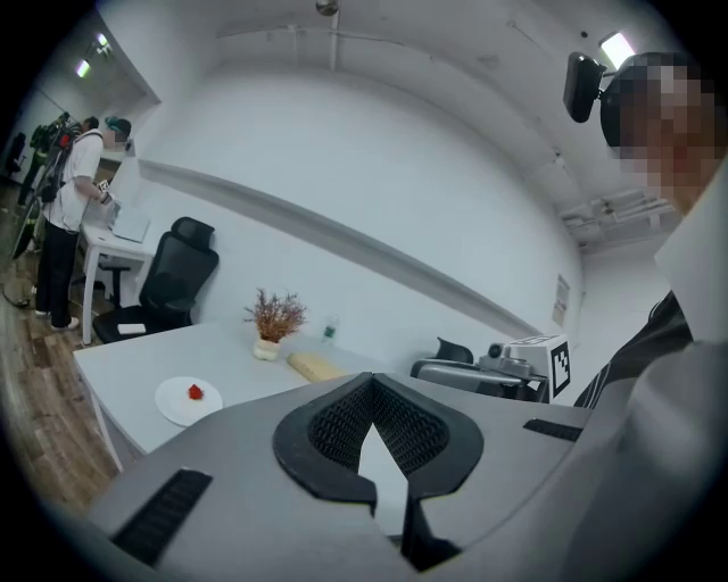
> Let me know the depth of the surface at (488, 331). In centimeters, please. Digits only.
130.1
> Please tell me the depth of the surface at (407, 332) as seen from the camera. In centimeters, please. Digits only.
118.1
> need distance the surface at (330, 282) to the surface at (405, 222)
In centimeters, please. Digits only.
61.7
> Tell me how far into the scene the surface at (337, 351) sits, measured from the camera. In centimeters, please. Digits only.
101.1
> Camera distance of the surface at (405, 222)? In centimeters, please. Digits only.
102.8
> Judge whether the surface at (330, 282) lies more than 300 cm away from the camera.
no
